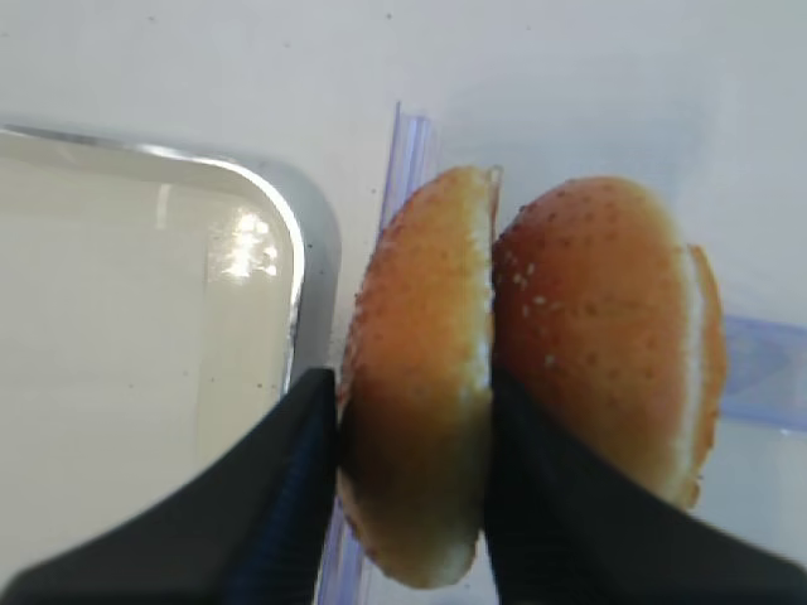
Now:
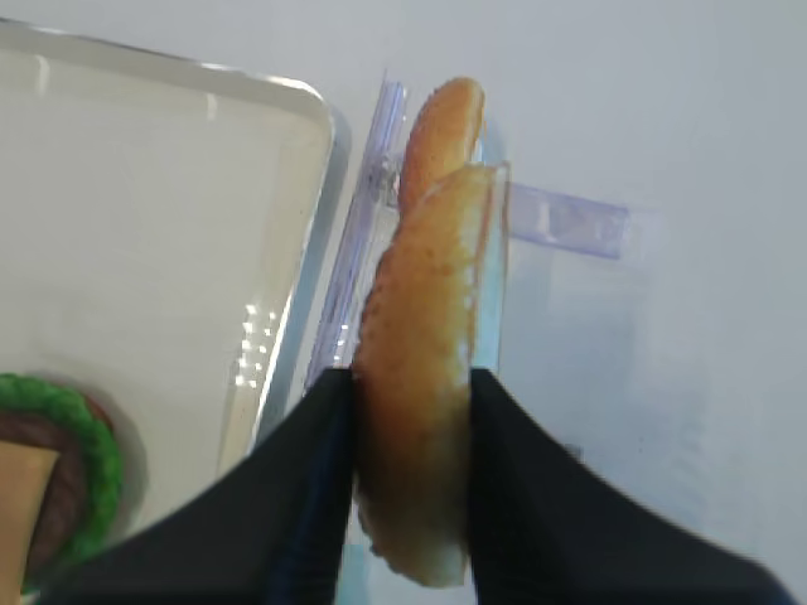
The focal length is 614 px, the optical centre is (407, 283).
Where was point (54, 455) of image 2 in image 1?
out of view
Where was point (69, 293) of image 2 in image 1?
out of view
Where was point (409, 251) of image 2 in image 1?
moved
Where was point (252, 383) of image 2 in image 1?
out of view
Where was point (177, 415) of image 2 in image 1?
out of view
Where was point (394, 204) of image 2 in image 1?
hidden
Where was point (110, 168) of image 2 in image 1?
out of view
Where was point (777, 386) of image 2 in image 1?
out of view
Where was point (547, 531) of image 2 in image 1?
on the gripper
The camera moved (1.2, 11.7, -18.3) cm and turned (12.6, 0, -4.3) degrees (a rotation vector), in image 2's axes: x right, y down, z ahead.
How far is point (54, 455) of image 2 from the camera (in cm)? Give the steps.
Match in image 1: out of view, so can't triangulate
Estimated depth ~ 31.5 cm
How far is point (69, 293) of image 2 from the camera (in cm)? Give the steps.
Match in image 1: out of view, so can't triangulate
Estimated depth ~ 37.2 cm
